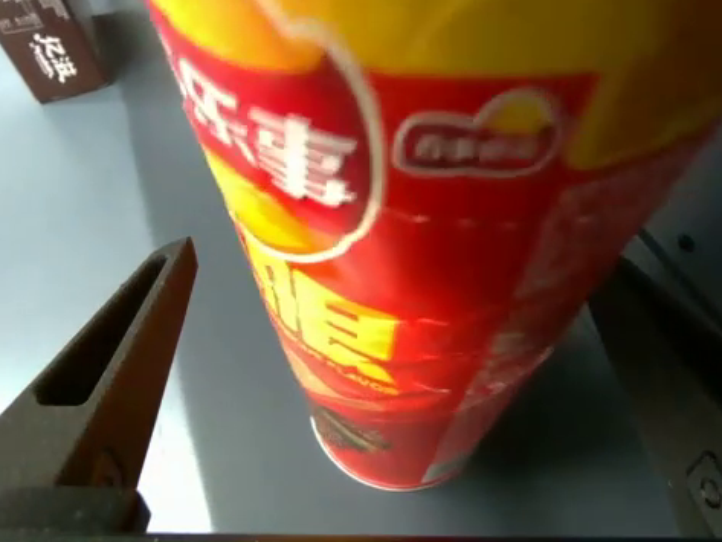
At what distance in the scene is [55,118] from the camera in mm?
295

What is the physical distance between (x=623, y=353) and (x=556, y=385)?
0.362ft

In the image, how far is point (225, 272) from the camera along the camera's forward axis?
0.24 meters

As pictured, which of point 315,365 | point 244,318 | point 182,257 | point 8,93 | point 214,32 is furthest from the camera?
point 8,93

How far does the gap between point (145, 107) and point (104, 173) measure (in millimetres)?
54

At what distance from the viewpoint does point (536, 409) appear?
0.20 m

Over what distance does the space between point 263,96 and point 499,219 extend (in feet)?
0.09

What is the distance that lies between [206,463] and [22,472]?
0.460ft

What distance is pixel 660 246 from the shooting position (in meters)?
0.16

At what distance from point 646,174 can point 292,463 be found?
177 mm

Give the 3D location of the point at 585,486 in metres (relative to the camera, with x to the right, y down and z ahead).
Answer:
(0.084, 0.081, 0.186)

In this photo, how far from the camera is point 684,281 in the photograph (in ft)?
0.51

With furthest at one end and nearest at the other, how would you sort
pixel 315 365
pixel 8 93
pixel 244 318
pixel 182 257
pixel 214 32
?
pixel 8 93
pixel 244 318
pixel 182 257
pixel 315 365
pixel 214 32

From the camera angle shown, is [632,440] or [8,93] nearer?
[632,440]

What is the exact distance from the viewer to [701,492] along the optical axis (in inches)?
3.17

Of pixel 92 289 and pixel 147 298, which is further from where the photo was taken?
pixel 92 289

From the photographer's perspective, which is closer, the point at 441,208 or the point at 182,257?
the point at 441,208

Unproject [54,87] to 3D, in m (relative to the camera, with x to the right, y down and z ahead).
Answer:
(-0.185, -0.110, 0.295)

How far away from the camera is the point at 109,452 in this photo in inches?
3.12

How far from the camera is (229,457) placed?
0.20m

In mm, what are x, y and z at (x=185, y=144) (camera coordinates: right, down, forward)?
(-101, -73, 284)

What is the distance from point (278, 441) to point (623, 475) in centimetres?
13.3

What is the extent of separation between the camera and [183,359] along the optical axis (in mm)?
219
